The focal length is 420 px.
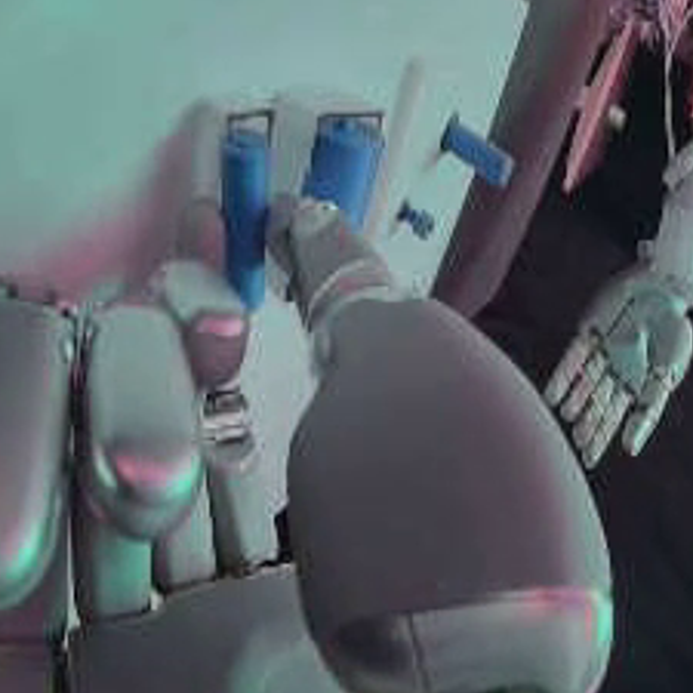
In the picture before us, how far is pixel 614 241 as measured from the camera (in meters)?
2.146

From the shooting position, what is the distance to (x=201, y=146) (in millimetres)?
123

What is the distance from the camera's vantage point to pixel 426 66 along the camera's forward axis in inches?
7.94

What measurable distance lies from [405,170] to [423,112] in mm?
29

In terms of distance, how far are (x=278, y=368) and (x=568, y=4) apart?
1.381 ft

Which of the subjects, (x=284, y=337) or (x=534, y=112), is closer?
(x=284, y=337)

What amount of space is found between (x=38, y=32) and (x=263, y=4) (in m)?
0.070

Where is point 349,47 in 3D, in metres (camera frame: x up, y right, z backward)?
(0.096, 0.004, -0.152)

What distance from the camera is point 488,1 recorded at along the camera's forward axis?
222 mm

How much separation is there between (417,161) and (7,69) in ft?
0.687

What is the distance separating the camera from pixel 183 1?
0.093 metres

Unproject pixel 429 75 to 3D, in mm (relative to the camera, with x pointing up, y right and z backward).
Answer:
(117, 48, -208)

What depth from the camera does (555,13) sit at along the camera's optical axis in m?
0.336

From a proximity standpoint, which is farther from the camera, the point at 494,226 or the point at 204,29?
the point at 494,226

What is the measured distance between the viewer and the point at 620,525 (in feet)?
3.496

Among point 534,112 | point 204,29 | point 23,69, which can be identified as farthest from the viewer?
point 534,112

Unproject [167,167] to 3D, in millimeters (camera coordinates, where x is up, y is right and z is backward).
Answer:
(45, -55, -117)

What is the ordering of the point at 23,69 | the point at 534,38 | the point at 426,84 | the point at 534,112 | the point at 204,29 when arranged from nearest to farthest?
the point at 23,69, the point at 204,29, the point at 426,84, the point at 534,38, the point at 534,112

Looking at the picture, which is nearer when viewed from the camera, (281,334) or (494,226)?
(281,334)

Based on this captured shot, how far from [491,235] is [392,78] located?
0.376 meters

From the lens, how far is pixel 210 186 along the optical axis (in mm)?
134

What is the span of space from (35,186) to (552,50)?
47.2 cm

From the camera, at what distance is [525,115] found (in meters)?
0.392
